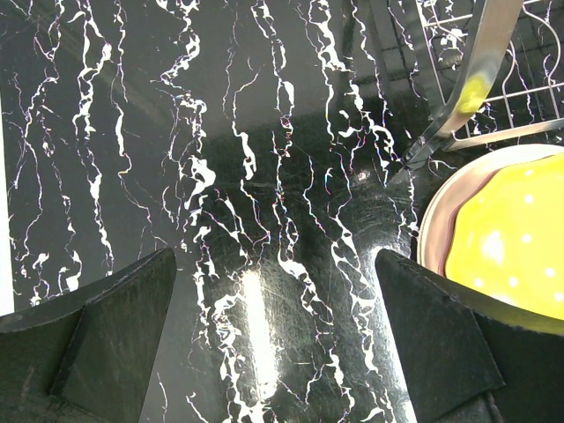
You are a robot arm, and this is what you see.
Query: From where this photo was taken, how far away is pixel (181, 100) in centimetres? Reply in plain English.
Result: The camera depth at pixel (181, 100) is 38.5 cm.
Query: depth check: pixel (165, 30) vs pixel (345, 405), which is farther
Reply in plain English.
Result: In terms of distance to the camera, between pixel (165, 30) and pixel (345, 405) the larger belongs to pixel (165, 30).
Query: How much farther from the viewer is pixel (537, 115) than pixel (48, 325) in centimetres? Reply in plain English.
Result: The difference in camera distance, pixel (537, 115) minus pixel (48, 325), is 27.0 cm.
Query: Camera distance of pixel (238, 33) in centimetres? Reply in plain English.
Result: Pixel (238, 33) appears at a camera distance of 38.6 cm.
